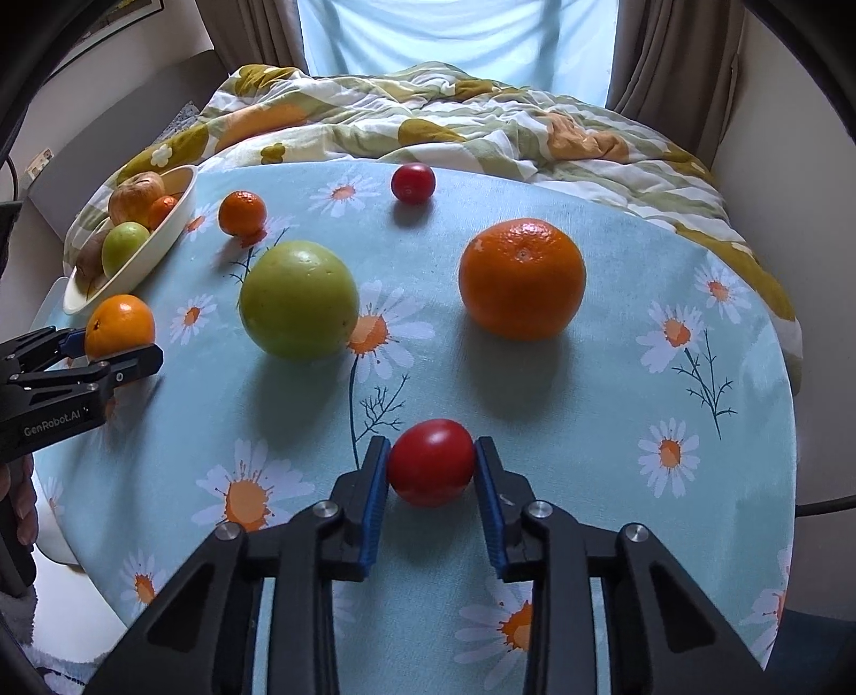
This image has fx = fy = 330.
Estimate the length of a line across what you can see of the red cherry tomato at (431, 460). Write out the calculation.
Actual span ≈ 3.2 cm
Edge pixels: (431, 419), (431, 507)
Apparent span = 507 − 419 = 88 px
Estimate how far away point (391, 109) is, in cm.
59.9
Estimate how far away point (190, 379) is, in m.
0.156
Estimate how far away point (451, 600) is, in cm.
10.6
